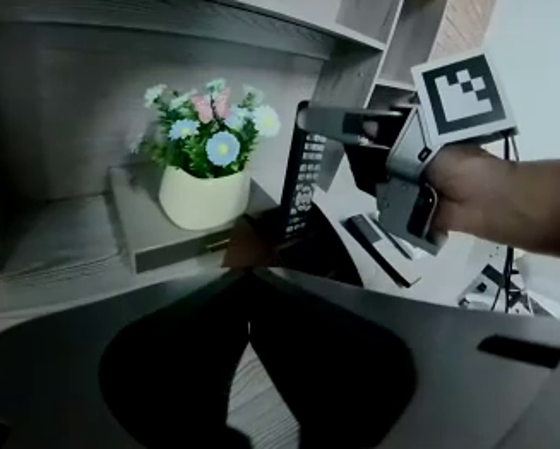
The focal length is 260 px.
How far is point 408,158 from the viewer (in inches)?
7.37

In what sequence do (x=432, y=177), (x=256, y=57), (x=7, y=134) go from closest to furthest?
1. (x=432, y=177)
2. (x=7, y=134)
3. (x=256, y=57)

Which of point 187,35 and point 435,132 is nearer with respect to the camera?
point 435,132

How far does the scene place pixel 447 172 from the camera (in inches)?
7.29

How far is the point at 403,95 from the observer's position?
622 millimetres

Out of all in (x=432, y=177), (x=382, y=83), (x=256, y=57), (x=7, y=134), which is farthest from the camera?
(x=382, y=83)

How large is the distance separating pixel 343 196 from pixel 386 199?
0.404 meters

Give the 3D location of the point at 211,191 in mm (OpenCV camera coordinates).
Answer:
(-84, -39, 309)

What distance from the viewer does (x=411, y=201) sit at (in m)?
0.211

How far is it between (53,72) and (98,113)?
8.7cm

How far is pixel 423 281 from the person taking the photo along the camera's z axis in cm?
47.4

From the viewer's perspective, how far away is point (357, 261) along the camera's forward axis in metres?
0.468

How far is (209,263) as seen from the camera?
373mm

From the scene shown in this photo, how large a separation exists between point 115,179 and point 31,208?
149 mm

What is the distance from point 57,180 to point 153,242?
0.672ft

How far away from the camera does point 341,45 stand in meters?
0.448

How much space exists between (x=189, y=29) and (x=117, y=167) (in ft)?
0.822

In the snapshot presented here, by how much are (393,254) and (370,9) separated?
0.474 meters

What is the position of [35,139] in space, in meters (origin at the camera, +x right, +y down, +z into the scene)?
(-0.339, -0.095, 0.254)

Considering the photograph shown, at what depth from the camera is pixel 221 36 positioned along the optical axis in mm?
306

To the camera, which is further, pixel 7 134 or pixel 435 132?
pixel 7 134

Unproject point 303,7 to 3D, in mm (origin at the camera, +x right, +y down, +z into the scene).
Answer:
(57, -391, 367)
